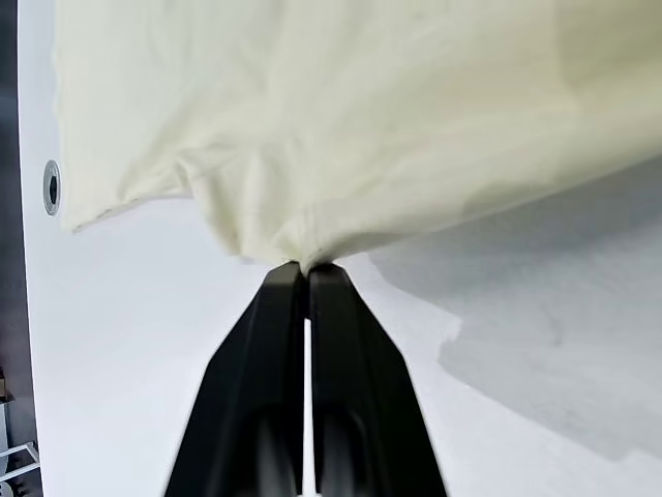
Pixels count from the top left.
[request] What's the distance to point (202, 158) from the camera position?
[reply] Around 177 mm.
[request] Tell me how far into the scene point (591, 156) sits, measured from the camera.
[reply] Around 95 mm.
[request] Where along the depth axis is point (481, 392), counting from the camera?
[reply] Around 117 mm.
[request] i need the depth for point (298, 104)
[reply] Around 143 mm.
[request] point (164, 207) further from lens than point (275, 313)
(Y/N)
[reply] Y.
